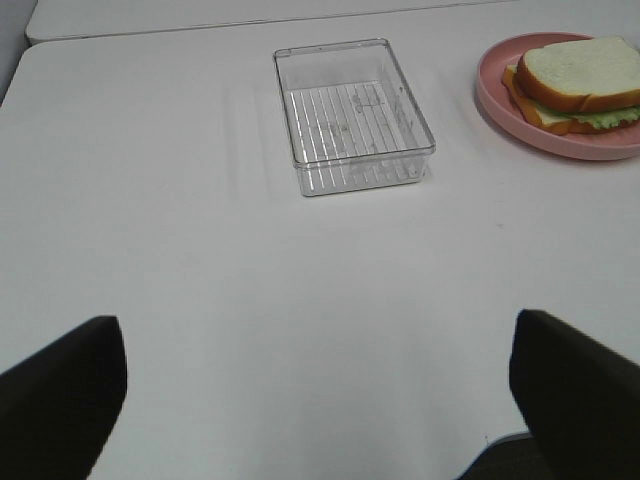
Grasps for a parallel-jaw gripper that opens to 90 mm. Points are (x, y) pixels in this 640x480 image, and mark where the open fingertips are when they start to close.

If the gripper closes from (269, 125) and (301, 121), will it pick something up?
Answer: Yes

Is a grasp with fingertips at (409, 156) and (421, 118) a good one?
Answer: No

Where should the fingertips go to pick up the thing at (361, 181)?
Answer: [[272, 124], [298, 122]]

